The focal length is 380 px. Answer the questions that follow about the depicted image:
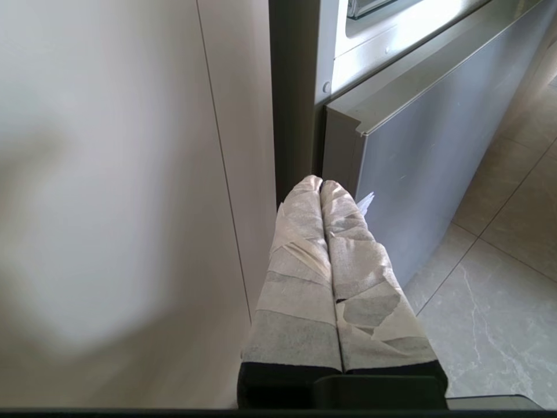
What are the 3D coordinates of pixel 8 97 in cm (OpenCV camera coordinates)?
(-14.4, -5.9, 20.5)

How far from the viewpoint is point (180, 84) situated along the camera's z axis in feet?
0.917

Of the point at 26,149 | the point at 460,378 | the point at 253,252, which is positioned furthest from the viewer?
the point at 460,378

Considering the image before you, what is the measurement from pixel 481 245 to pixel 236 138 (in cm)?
118.4

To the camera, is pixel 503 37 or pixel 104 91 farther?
pixel 503 37

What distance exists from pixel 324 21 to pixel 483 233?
47.74 inches

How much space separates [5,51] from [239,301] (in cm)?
42.2

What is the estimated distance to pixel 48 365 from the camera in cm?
33.4

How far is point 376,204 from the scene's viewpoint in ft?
1.595

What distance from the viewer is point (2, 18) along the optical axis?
18.6 cm

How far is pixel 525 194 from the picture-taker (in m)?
1.441

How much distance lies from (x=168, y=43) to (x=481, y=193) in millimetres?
1460

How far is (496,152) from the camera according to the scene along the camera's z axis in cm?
159.4

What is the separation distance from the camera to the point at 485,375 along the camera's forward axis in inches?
39.25

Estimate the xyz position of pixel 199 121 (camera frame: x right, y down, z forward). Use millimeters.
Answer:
(-65, -71, 312)

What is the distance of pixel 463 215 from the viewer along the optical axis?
136.1cm

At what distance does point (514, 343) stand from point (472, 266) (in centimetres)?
25.8

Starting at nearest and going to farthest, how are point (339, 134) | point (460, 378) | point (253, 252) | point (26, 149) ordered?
point (26, 149) → point (339, 134) → point (253, 252) → point (460, 378)

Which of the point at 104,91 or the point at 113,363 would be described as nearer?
the point at 104,91

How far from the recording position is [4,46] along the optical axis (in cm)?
19.2

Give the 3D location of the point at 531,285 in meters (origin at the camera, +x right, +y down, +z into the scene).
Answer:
(0.797, 0.242, 1.171)

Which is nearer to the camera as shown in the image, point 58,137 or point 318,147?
point 58,137

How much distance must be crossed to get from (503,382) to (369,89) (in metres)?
0.963
